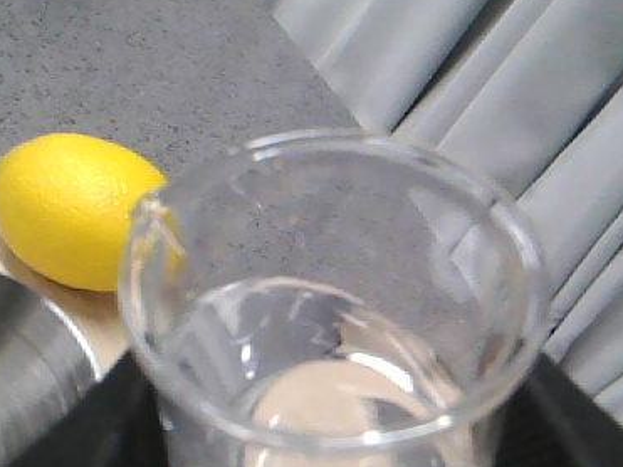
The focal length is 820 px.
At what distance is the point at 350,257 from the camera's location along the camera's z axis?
12.2 cm

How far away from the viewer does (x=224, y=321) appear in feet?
0.393

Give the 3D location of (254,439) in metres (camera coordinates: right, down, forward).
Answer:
(-0.005, 0.020, 0.082)

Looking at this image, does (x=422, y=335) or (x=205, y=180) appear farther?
(x=422, y=335)

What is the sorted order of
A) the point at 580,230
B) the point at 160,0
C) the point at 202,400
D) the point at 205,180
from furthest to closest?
the point at 160,0 > the point at 580,230 > the point at 205,180 > the point at 202,400

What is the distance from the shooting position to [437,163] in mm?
112

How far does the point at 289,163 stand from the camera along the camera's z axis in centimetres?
11.1

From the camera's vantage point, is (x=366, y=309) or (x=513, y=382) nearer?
(x=513, y=382)

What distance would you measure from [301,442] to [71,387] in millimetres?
73

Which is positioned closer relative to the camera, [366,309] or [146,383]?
[146,383]

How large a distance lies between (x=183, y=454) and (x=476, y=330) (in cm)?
4.7

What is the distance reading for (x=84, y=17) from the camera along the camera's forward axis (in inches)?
23.05

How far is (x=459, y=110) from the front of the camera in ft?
2.161

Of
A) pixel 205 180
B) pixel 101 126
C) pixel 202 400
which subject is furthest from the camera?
pixel 101 126

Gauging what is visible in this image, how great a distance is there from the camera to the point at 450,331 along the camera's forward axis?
0.405 feet

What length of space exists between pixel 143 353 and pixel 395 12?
2.084ft

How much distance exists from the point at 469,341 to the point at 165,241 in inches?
1.84

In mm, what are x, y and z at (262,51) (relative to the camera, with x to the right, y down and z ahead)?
(-43, -160, 713)

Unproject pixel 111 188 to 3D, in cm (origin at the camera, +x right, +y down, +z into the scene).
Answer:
(-8.4, -1.9, 34.9)

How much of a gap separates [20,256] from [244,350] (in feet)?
0.864

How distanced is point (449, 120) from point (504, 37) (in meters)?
0.082

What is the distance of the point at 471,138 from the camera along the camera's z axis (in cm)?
64.7

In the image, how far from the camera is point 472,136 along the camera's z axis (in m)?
0.646
